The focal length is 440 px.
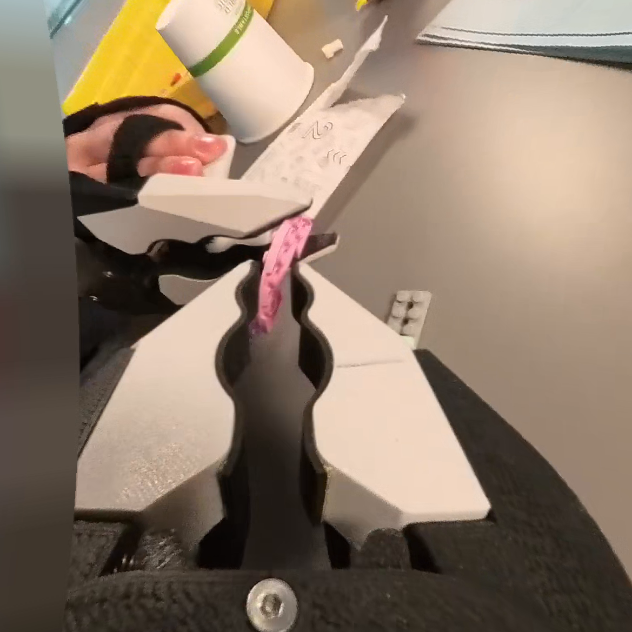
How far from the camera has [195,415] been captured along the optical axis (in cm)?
7.9

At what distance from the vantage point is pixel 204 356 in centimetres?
9.3

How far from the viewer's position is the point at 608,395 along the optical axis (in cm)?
15.2

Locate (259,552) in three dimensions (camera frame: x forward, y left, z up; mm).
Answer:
(195, 27, -105)

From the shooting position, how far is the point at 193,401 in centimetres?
8.1

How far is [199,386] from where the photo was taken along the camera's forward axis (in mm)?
85

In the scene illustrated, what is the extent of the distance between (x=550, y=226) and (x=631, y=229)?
0.027 metres

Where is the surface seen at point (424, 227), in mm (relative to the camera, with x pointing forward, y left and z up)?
(226, -53, 46)

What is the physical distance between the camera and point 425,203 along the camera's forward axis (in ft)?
0.763

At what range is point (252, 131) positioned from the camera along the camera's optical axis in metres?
0.371

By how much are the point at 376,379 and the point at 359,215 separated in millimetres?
183

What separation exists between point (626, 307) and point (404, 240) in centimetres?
10.0

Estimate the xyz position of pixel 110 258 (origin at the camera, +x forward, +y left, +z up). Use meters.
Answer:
(0.200, 0.100, 0.028)

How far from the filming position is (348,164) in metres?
0.274

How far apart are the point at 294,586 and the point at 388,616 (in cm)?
1.1

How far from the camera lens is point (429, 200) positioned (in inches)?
9.15

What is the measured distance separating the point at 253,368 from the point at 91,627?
203mm
